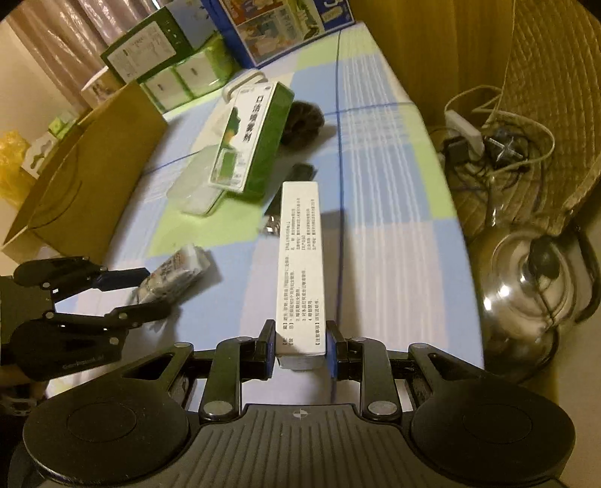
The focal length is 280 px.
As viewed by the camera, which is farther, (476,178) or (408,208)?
(476,178)

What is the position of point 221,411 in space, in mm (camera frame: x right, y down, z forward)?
(-18, 35, 56)

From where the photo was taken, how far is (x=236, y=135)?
0.827 feet

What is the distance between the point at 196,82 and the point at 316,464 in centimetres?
61.4

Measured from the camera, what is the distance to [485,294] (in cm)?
30.6

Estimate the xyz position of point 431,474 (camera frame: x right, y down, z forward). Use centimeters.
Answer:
(2.4, 3.9, 3.5)

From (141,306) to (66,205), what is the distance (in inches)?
8.32

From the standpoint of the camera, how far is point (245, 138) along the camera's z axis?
0.24 meters

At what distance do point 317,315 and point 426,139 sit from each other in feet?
0.71

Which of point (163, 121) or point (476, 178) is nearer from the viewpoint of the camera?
point (163, 121)

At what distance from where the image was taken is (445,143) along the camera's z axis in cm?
57.1

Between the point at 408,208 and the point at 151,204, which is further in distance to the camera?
the point at 151,204

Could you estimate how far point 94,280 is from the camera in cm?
20.5

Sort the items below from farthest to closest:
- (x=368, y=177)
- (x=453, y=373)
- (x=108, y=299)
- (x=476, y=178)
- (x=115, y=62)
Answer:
(x=476, y=178) > (x=115, y=62) > (x=108, y=299) > (x=368, y=177) > (x=453, y=373)

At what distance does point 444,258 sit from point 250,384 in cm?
16.3

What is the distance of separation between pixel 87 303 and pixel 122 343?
0.20 meters

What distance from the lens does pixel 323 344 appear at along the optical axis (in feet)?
0.41

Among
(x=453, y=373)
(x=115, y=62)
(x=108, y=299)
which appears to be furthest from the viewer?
(x=115, y=62)

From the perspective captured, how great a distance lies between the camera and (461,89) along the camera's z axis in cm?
61.8

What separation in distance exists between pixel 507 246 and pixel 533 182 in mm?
383

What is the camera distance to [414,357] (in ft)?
0.26

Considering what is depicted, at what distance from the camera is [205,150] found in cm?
36.4

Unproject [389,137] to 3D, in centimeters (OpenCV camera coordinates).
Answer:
(9.2, -12.5, 25.8)
